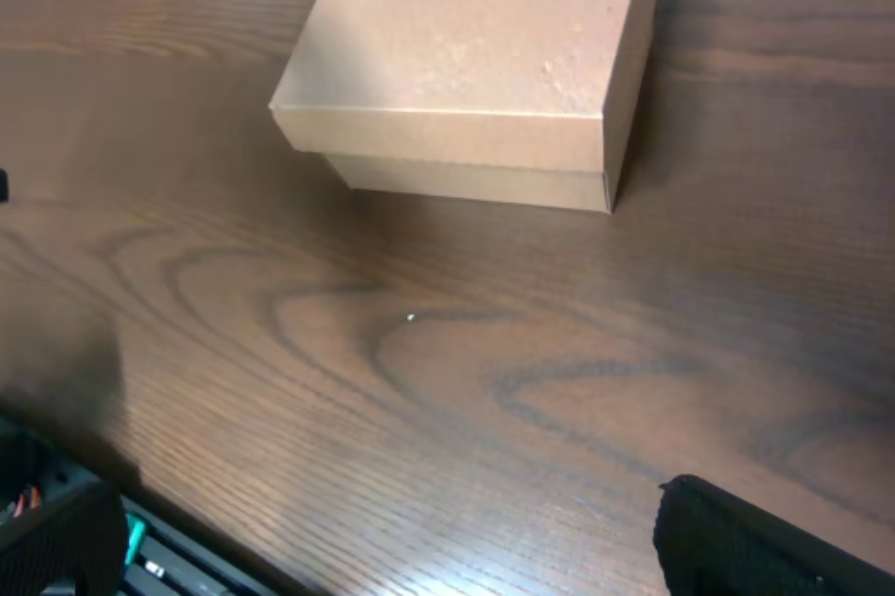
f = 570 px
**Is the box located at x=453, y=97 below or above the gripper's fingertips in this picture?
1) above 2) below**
1) above

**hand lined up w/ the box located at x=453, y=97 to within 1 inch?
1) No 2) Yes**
1) No

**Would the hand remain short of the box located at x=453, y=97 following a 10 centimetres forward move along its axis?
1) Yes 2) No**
1) Yes

